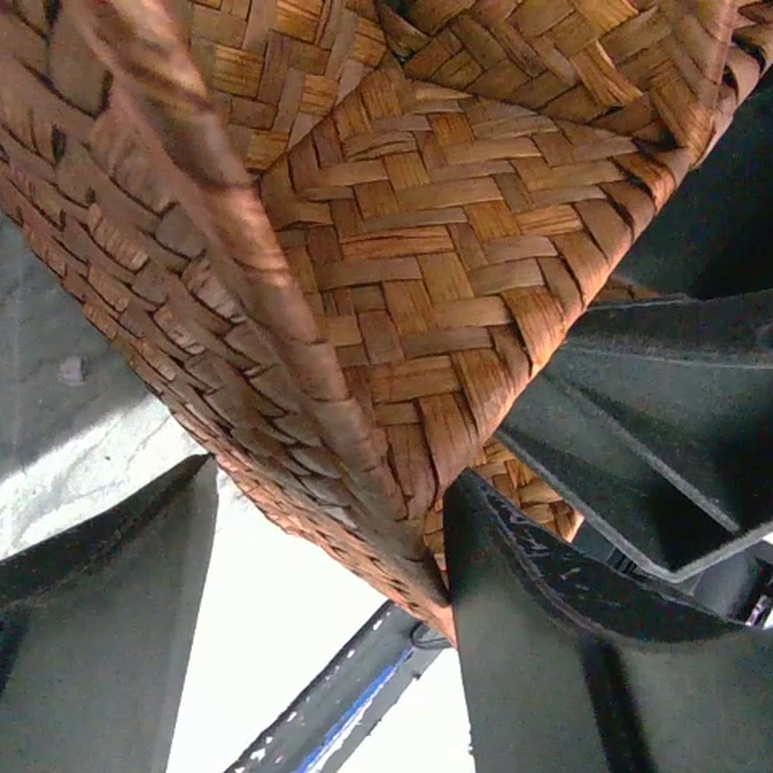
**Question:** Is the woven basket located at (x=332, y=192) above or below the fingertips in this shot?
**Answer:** In the shot, the woven basket located at (x=332, y=192) is above the fingertips.

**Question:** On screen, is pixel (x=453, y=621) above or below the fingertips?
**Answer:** In the photo, pixel (x=453, y=621) is below the fingertips.

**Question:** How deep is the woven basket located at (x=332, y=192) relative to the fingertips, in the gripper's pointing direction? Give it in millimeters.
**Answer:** Roughly 42 mm ahead of the tips.

